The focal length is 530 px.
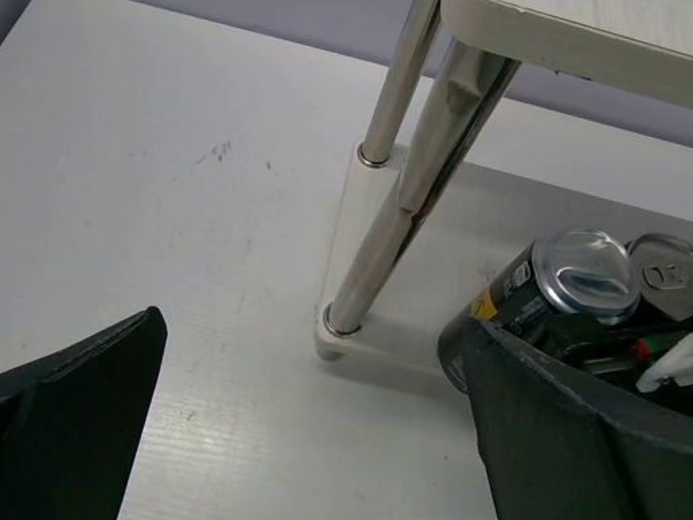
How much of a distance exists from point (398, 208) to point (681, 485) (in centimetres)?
18.9

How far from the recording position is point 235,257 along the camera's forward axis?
46.7cm

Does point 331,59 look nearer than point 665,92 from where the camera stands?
No

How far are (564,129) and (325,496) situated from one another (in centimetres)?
47.8

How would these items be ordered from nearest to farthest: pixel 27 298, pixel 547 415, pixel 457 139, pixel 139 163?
pixel 547 415, pixel 457 139, pixel 27 298, pixel 139 163

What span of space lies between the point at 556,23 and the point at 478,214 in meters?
0.326

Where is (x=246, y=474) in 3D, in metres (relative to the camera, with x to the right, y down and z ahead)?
(-0.075, 0.162, 0.391)

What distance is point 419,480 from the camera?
41.3 centimetres

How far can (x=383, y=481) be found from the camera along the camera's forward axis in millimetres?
407

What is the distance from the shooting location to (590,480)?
0.075m

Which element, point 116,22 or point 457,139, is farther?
point 116,22

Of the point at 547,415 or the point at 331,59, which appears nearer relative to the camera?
the point at 547,415

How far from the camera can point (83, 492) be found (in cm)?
10.3

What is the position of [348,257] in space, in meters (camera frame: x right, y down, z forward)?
(0.001, -0.002, 0.414)

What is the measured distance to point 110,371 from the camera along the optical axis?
0.377ft

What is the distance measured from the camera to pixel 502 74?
0.550ft

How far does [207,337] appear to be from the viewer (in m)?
0.430

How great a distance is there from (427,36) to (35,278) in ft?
1.176

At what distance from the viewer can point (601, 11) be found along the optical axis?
0.142 metres

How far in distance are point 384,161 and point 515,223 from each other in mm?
125

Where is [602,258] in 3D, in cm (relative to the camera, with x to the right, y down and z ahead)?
(12.8, -0.1, 26.6)

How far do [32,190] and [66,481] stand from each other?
17.34 inches

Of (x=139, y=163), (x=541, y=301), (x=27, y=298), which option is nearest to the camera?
(x=541, y=301)
